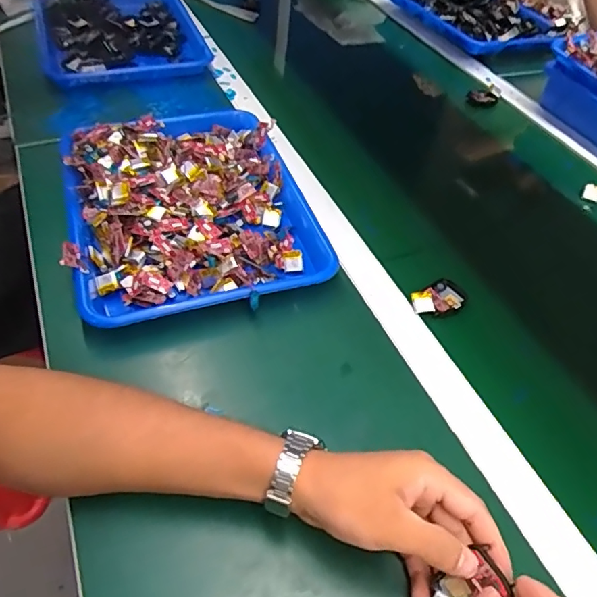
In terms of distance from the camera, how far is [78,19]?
840 mm

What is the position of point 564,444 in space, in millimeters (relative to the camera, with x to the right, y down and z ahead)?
(262, 143, 510)

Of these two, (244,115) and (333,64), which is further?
(333,64)

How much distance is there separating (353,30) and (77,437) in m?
1.256

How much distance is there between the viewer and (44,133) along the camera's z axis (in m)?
0.671

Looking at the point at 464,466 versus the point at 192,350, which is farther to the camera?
the point at 192,350

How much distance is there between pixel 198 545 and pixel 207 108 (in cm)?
56.8

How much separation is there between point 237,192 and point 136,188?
4.30 inches

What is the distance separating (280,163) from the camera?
1.944 ft

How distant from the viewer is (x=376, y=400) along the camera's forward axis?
1.453 feet

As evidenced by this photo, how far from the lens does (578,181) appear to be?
74.9 cm

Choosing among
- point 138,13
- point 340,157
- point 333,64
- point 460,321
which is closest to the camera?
point 460,321

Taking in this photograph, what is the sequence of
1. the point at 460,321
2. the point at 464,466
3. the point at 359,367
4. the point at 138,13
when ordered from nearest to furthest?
the point at 464,466
the point at 359,367
the point at 460,321
the point at 138,13

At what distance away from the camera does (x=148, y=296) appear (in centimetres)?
48.2

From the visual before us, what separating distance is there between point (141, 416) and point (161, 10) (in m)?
0.809

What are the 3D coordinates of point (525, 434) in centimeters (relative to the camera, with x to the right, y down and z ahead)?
(21.7, 13.0, 49.6)

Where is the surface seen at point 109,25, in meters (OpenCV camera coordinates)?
(-0.303, -0.437, 0.828)

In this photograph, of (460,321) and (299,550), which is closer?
(299,550)

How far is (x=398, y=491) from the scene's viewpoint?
0.316m

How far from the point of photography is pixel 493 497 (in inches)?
15.63

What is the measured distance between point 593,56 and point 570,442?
0.553 metres

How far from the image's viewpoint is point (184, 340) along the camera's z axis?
18.95 inches

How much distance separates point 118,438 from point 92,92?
1.949 feet
